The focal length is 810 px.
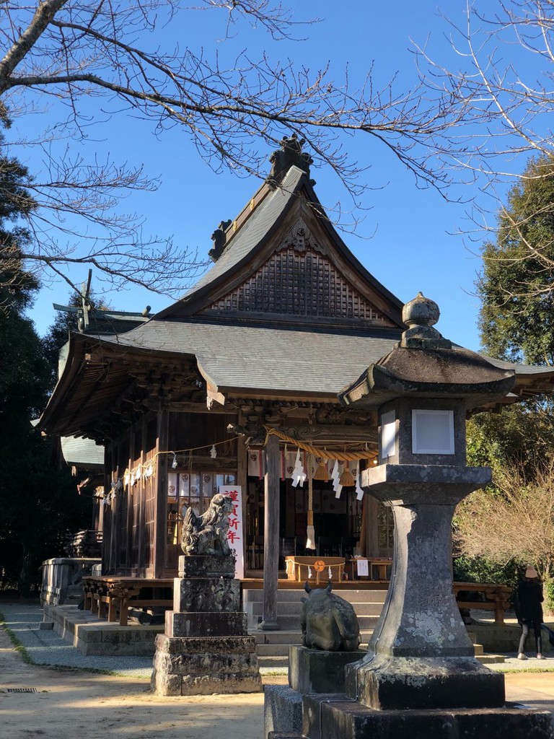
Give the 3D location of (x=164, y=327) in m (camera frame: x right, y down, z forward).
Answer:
(-2.03, -0.76, 14.70)

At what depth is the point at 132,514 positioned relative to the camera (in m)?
16.5

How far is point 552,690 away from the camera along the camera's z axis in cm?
927

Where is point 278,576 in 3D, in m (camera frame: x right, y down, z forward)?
(0.03, 3.73, 14.62)

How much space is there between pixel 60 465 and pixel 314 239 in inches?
618

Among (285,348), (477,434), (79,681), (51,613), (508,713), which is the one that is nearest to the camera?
(508,713)

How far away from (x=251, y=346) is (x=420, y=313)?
9.26 m

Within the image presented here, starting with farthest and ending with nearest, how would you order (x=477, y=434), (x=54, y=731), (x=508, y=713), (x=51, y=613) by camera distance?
(x=477, y=434) > (x=51, y=613) > (x=54, y=731) > (x=508, y=713)

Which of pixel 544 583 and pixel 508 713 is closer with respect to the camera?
pixel 508 713

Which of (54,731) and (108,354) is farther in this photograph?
(108,354)

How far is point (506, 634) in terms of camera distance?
12992 mm

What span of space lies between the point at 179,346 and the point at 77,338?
1.89 m

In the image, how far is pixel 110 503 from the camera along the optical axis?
64.3 ft

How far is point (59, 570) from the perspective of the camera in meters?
21.2

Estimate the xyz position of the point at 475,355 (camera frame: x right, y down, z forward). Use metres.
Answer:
(1.31, -0.09, 5.38)

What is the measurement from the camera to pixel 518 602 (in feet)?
39.2

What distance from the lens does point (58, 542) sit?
2802 cm

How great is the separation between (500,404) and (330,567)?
4155 mm

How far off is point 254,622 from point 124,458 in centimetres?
648

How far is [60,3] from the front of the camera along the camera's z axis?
6.62 m

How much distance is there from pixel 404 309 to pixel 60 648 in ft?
33.5

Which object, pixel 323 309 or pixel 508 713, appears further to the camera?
pixel 323 309

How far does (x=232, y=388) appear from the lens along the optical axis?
11695 mm
